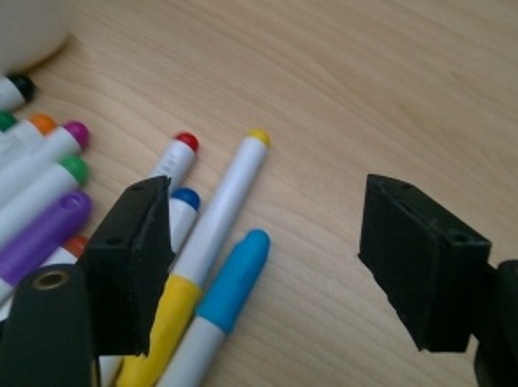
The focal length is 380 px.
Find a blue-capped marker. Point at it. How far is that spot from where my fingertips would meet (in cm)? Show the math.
Where the fingertips would meet: at (264, 198), depth ≈ 11.2 cm
Blue-capped marker: at (217, 312), depth ≈ 15.3 cm
Ahead = object depth - fingertip depth = 15.3 - 11.2 = 4.1 cm
Right of the fingertips ≈ -1.5 cm
Down from the fingertips ≈ 4.8 cm
Distance = √(ahead² + right² + down²) = √(4.1² + (-1.5)² + 4.8²) = 6.5 cm
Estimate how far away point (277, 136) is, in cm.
21.8
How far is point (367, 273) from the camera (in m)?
0.186
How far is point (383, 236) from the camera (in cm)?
8.9
